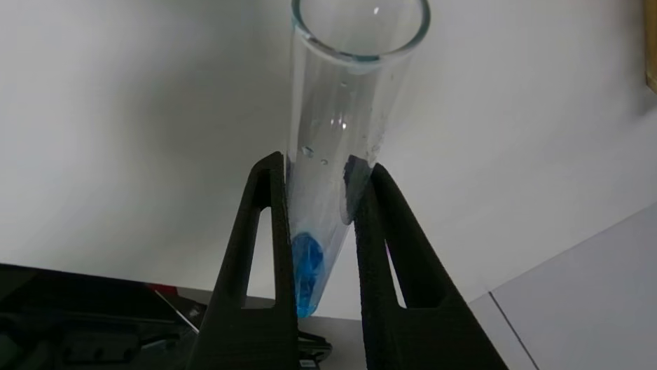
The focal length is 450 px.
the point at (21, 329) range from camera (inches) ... 13.2
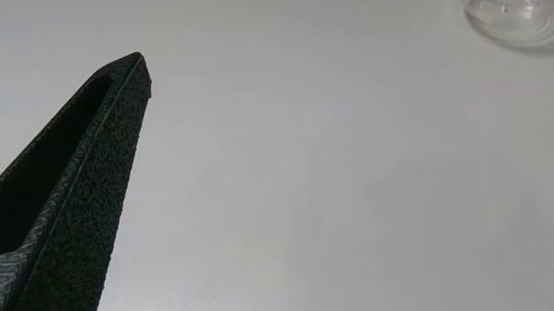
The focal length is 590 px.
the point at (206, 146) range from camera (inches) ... 15.3
